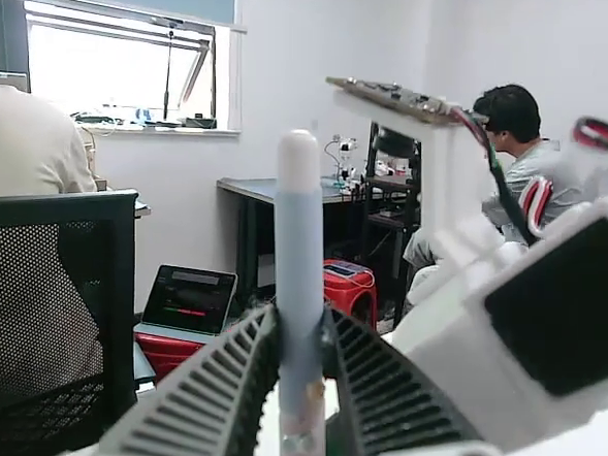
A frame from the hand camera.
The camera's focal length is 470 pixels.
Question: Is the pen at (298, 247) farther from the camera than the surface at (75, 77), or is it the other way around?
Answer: the surface at (75, 77)

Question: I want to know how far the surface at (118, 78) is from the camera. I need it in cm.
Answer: 245.6 centimeters

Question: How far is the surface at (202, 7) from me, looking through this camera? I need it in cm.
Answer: 250.2 centimeters

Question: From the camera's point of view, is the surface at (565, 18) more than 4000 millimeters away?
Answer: nope

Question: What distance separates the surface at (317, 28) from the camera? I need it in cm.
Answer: 291.1 centimeters

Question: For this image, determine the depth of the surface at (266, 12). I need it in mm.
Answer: 2700 millimeters

